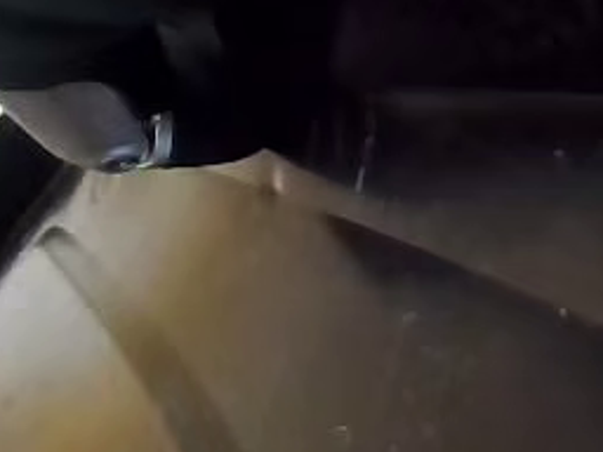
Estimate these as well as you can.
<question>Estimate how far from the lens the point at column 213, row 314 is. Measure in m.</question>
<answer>0.129 meters</answer>
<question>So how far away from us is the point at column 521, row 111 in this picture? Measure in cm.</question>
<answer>9.3 centimeters</answer>
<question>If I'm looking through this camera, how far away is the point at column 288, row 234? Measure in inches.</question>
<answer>4.8 inches</answer>
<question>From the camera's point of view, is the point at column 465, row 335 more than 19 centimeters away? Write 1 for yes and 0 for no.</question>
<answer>0</answer>
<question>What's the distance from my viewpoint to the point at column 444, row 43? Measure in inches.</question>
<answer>3.6 inches</answer>
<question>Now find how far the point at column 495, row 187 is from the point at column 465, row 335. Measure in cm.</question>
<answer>2.0 centimeters</answer>
